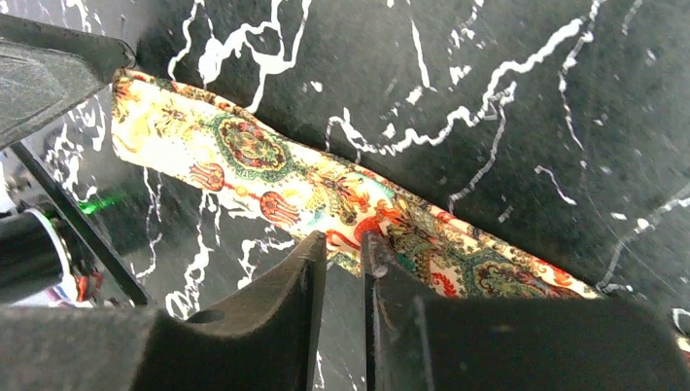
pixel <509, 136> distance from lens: 0.114m
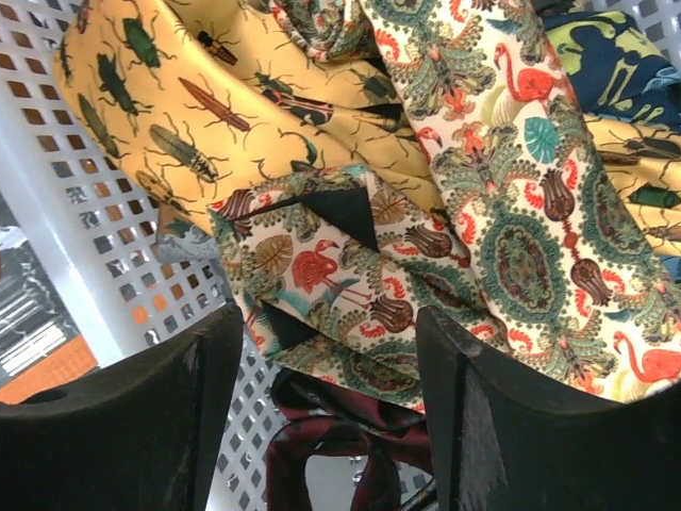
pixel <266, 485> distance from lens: 0.218m
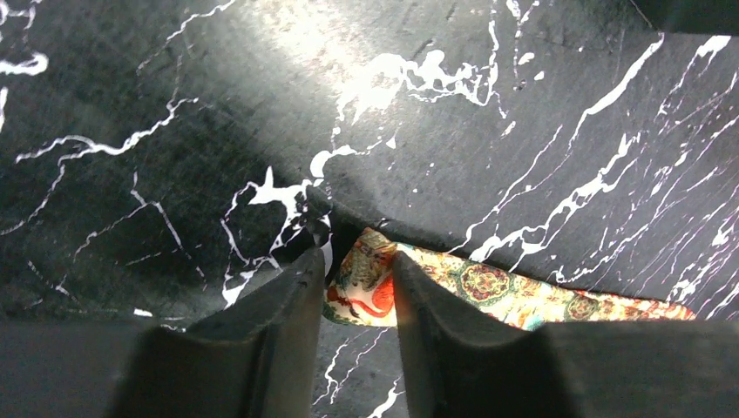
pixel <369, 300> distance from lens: 0.149m
